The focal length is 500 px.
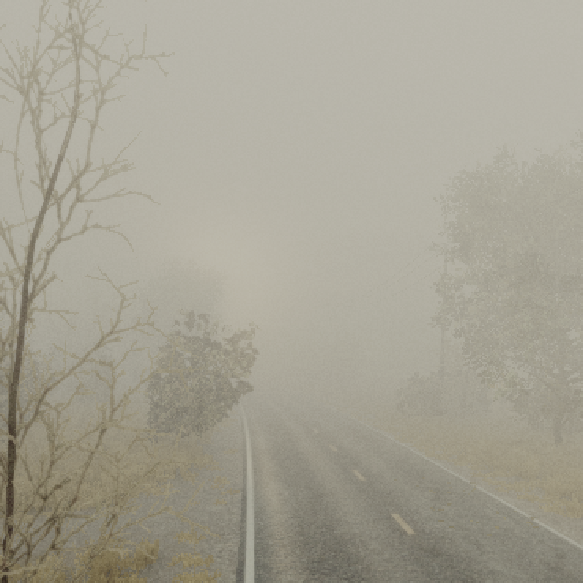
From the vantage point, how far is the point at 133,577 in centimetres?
892

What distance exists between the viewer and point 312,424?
29.4 metres

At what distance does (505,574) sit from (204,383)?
15074mm

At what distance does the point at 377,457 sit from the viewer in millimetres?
19987

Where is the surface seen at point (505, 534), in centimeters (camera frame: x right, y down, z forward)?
(490, 562, 1144)

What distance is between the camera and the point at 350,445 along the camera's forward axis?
22739mm

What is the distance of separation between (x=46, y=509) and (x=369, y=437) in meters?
15.5

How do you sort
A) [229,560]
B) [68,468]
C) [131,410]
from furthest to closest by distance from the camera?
[131,410]
[68,468]
[229,560]

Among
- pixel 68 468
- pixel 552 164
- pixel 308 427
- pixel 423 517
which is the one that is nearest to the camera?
pixel 423 517

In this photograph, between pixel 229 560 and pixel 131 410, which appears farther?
pixel 131 410

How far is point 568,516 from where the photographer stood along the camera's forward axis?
1353 centimetres

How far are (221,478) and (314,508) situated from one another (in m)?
5.22

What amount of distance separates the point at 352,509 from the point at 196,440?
12907 mm

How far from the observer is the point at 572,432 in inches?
1065

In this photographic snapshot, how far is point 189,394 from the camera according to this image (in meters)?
22.1

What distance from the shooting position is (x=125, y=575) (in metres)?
9.09

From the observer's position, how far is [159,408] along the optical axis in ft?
72.5

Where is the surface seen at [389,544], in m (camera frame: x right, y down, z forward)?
(2.11, 5.42, 10.69)

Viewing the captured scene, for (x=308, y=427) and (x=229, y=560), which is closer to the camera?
(x=229, y=560)

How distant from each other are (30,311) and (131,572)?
5.37m

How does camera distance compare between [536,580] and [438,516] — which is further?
[438,516]
